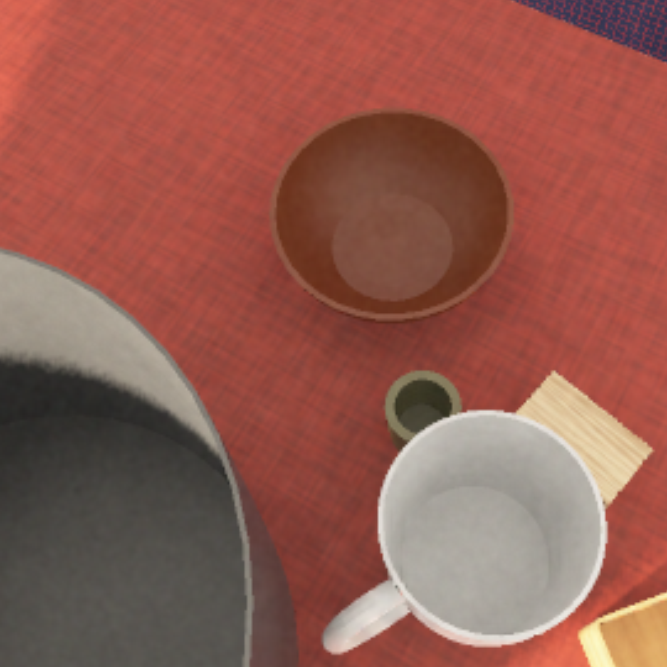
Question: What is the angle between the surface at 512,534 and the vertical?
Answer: approx. 90°

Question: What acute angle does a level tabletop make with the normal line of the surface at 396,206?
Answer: approx. 84°

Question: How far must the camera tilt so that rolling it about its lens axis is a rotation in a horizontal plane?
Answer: approx. 23°

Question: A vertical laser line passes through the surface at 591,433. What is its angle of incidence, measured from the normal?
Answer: approx. 0°

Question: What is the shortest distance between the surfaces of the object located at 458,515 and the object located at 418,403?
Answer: approx. 0.9 cm

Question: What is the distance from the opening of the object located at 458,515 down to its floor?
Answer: approx. 9.1 cm

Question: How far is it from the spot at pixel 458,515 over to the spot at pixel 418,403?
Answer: approx. 5.7 cm

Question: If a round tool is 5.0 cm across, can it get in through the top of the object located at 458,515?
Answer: yes

